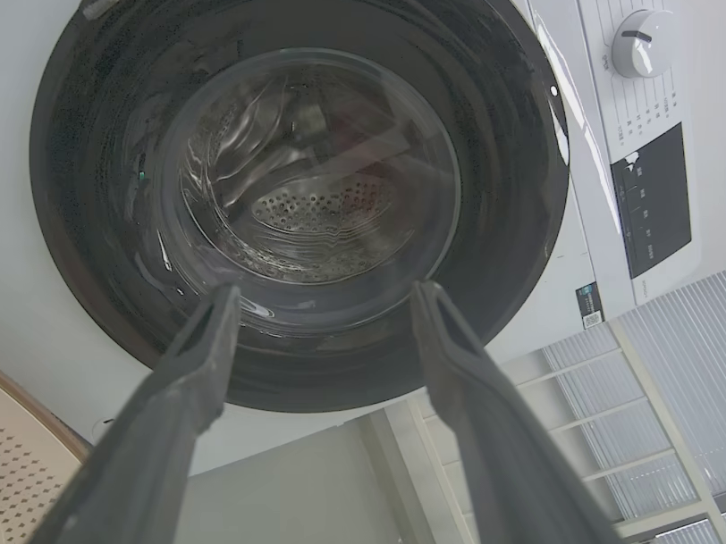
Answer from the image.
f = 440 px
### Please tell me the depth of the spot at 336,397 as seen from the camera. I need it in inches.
21.0in

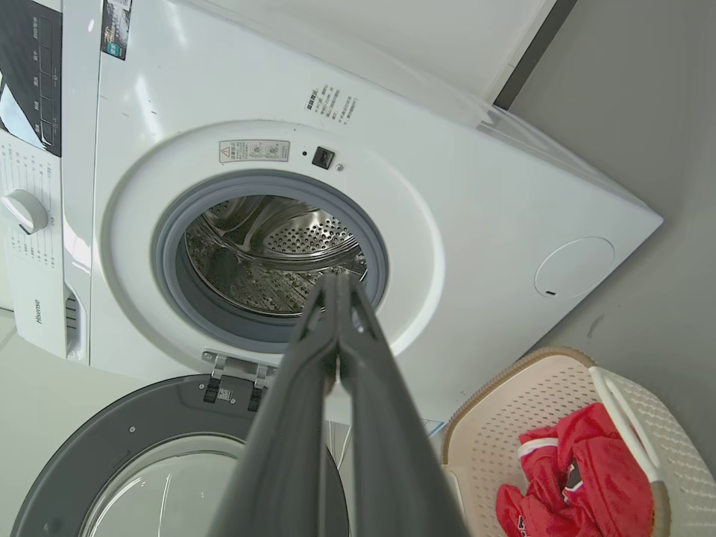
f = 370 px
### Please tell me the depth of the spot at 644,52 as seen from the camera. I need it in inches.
25.6in

